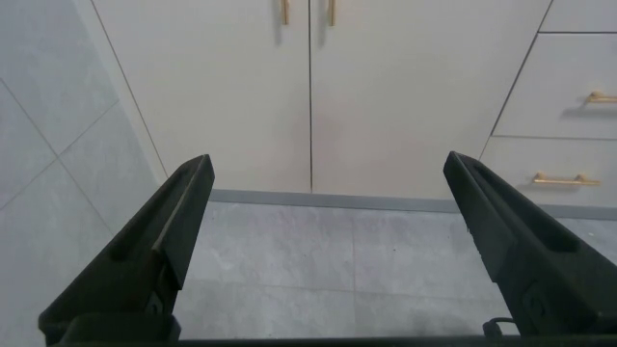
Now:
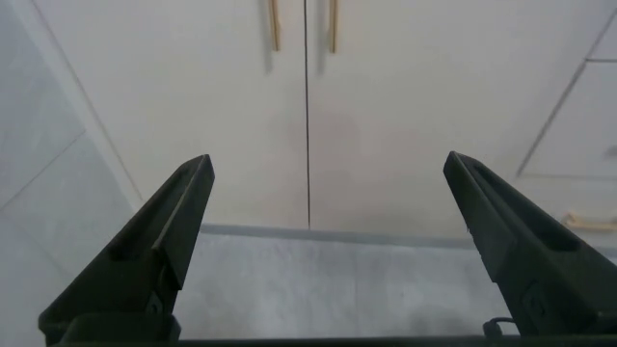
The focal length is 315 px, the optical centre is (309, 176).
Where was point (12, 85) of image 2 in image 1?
[67, 54]
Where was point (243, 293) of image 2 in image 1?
[252, 251]
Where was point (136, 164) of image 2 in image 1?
[160, 131]
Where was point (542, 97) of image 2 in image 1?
[505, 65]
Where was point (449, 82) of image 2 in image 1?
[428, 52]
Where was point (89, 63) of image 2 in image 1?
[127, 37]
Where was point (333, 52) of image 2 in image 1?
[332, 25]
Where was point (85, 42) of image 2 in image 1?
[125, 20]
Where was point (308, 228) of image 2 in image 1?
[311, 192]
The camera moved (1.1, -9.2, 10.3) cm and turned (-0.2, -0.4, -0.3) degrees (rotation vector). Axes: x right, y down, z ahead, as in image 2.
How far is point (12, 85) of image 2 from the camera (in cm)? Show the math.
In image 1: (67, 54)
Lens distortion: too large to triangulate
Depth by eye ≈ 47.6 cm
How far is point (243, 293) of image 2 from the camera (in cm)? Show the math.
In image 1: (252, 251)
Lens distortion: small
With the camera's turn undone = (252, 251) rotated by (0.2, 0.4, 0.3) degrees = (254, 249)
Shift in y = 249 − 293 = -44 px
Pixels from centre = 249 − 176 = 73 px
Depth = (focal length × move down − pixels from centre × move ahead) / shift = (315 × (-9.2) − 73 × 10.3) / (-44) = (-2898 − 751.9) / (-44) = -3649.9 / (-44) = 83.0 cm
